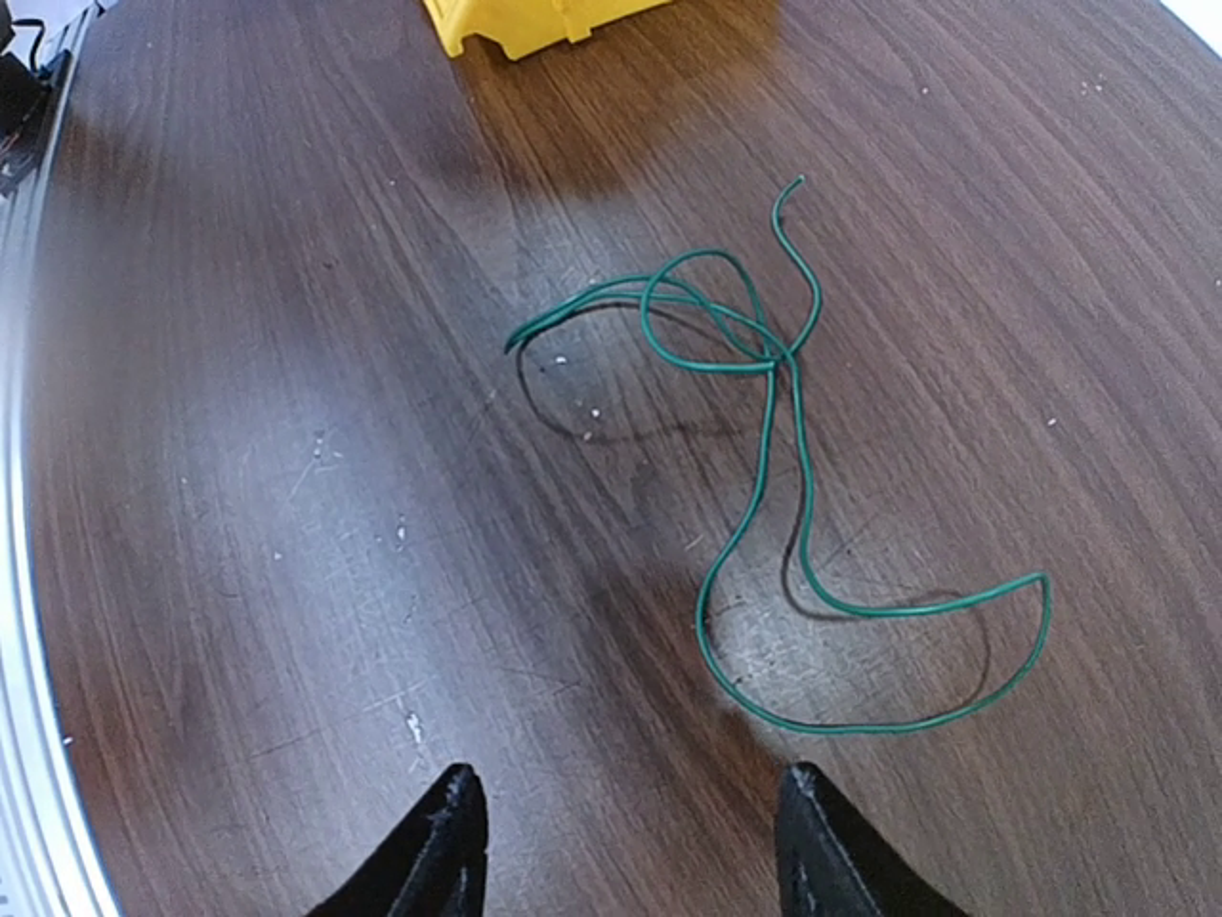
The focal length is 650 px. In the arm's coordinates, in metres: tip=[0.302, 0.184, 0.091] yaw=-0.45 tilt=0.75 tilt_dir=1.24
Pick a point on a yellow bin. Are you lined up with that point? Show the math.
Yellow bin: at (524, 27)
Where the gripper would land if lowered straight down: (664, 744)
Offset right in the picture ≈ -0.045 m
Offset up in the picture ≈ 0.273 m
Picture right, in the arm's axes = (cos(yaw), sin(yaw)) = (cos(-0.45), sin(-0.45)) = (0.900, -0.435)
Picture up, in the arm's axes = (-sin(yaw), cos(yaw)) = (0.435, 0.900)
Move = offset right · picture right + offset up · picture up = -0.045 · (0.900, -0.435) + 0.273 · (0.435, 0.900) = (0.078, 0.265) m
New position = tip + move = (0.302, 0.184) + (0.078, 0.265) = (0.380, 0.449) m
Length of the move = √(0.078² + 0.265²) = 0.276 m
Lined up (within 0.02 m)? 0.276 ≥ 0.02, so no
